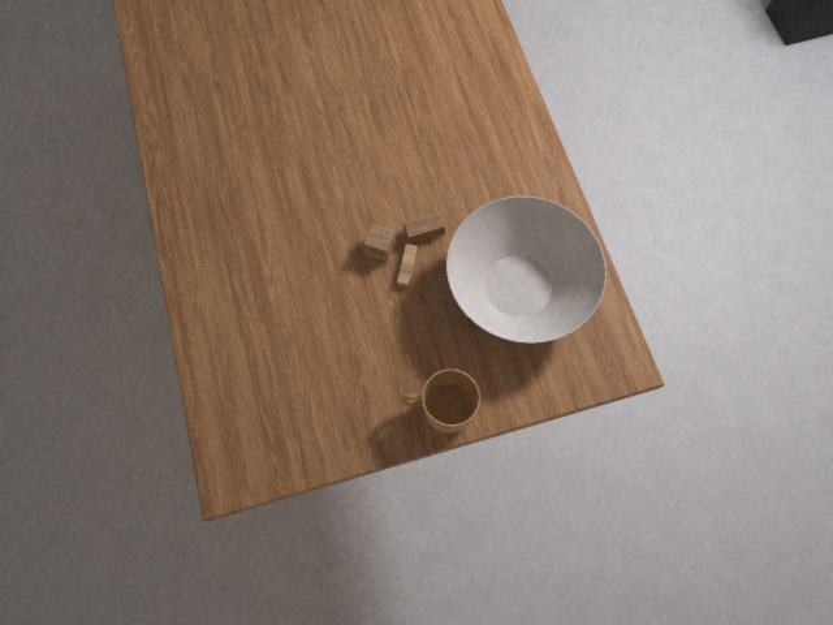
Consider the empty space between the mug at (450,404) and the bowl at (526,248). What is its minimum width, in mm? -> 74 mm
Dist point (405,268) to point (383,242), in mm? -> 59 mm
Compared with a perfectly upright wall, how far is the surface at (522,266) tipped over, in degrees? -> 90°
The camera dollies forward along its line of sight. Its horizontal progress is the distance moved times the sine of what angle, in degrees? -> 20°
